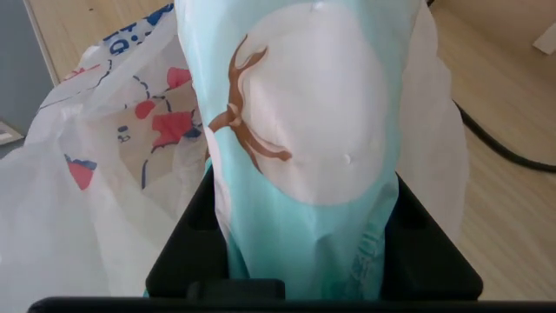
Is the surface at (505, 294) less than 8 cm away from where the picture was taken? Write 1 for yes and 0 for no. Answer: 0
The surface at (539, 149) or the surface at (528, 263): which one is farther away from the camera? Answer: the surface at (539, 149)
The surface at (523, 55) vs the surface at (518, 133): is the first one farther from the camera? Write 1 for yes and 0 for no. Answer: 1
